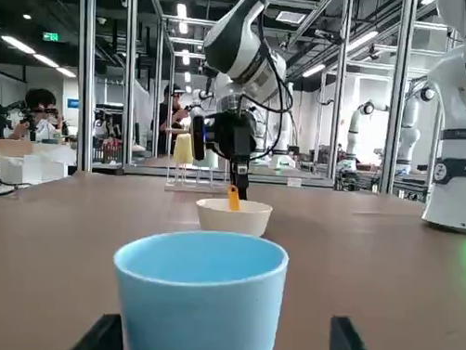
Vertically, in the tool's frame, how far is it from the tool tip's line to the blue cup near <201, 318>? Up by 1.4 centimeters
